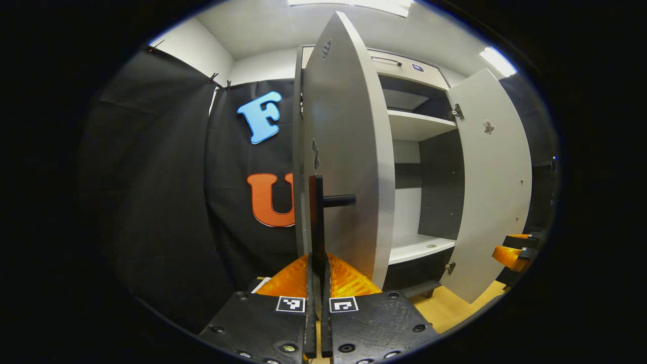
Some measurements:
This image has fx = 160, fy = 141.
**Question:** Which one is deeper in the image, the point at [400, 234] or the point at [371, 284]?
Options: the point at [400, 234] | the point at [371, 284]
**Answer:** the point at [400, 234]

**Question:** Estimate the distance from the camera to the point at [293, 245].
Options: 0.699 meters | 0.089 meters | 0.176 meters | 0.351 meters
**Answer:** 0.699 meters

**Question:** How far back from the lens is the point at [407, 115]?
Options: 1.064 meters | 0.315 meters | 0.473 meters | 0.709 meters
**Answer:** 0.315 meters

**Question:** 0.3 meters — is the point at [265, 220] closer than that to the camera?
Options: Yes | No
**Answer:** No

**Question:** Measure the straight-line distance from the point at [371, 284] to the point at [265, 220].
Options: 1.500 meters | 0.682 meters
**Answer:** 0.682 meters

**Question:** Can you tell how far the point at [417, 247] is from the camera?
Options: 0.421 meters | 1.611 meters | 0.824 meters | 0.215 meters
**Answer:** 0.421 meters

